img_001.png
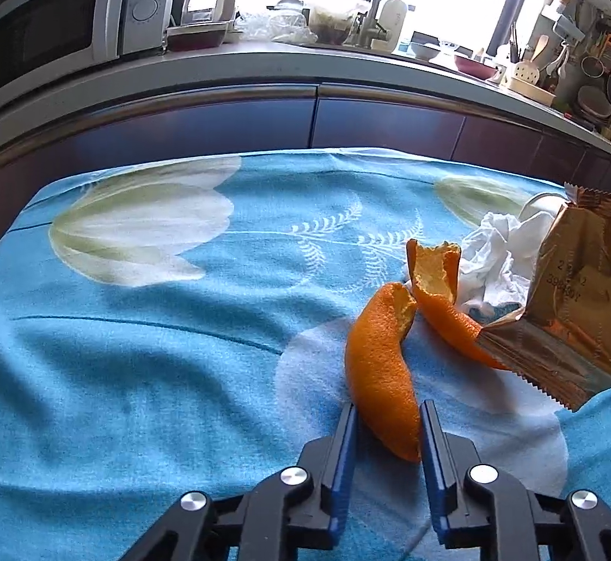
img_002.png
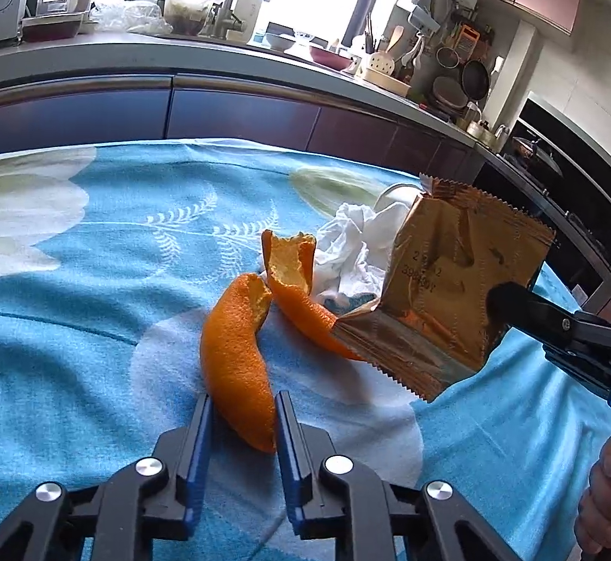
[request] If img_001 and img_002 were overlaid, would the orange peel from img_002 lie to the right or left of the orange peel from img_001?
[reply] Left.
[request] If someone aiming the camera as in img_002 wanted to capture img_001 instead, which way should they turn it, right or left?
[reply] Left.
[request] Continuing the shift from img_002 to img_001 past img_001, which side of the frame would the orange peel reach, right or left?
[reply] Right.
